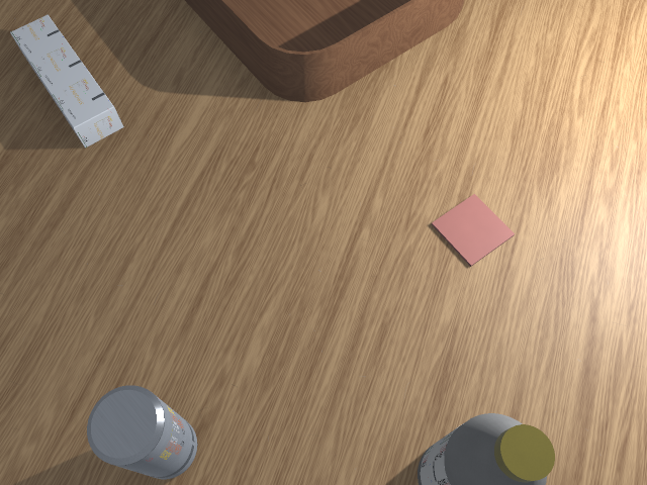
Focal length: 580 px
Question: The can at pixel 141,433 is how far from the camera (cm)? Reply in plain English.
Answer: About 38.3 centimeters from the camera.

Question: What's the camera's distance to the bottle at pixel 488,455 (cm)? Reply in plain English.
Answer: 35.2 centimeters, roughly.

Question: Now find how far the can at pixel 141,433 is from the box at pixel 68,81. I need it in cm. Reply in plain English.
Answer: Close to 43.9 centimeters.

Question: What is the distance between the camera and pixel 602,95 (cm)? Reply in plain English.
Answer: 68.9 centimeters from the camera.

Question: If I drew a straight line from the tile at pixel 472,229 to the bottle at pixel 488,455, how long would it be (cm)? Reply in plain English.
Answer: Best guess: 29.4 centimeters.

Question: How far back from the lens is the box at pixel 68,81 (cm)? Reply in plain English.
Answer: Depth: 64.3 centimeters.

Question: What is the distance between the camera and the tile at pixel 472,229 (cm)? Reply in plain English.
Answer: That's 60.3 centimeters.

